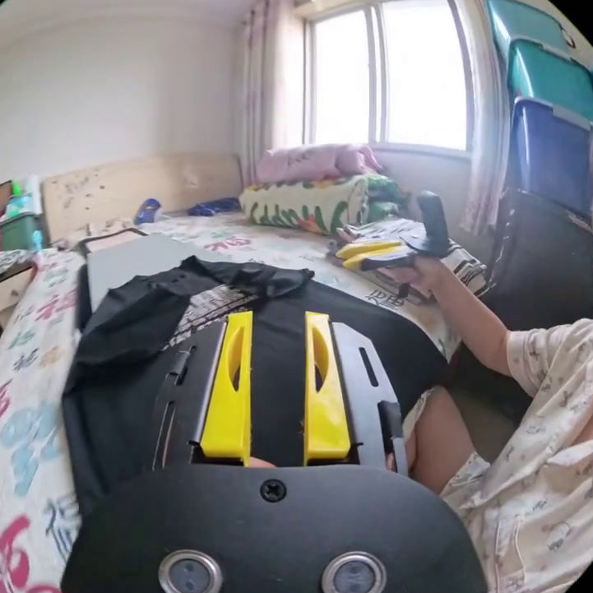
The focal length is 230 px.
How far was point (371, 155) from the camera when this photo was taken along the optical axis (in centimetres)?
144.7

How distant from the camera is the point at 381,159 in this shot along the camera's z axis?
5.898 feet

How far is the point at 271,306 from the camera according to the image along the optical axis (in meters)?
0.621

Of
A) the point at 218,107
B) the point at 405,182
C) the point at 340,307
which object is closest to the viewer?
the point at 340,307

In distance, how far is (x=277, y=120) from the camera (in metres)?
2.146

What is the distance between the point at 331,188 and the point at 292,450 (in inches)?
57.14

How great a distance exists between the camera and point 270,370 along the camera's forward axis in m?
0.424

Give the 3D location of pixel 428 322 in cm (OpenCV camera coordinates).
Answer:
(40.3, 7.5, 64.4)

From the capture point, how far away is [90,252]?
1.319m

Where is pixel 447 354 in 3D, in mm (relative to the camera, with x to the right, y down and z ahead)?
(469, 171, 616)

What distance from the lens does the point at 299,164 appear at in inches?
64.56

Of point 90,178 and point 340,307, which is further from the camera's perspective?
point 90,178

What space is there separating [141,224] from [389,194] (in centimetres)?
247.2

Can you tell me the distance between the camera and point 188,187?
2.683 m

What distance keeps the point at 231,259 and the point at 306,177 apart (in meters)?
1.013

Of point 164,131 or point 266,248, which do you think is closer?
point 266,248

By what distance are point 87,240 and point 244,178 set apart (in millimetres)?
2143

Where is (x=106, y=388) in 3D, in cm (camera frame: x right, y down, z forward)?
(-36.9, 17.5, 33.3)

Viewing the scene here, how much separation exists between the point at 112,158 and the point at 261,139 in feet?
5.903

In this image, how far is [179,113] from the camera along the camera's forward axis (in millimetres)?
2206

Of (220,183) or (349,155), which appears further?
(220,183)

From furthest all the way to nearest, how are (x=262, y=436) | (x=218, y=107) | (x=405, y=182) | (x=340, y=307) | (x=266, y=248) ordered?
(x=218, y=107), (x=405, y=182), (x=266, y=248), (x=340, y=307), (x=262, y=436)

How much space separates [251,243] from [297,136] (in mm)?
1937
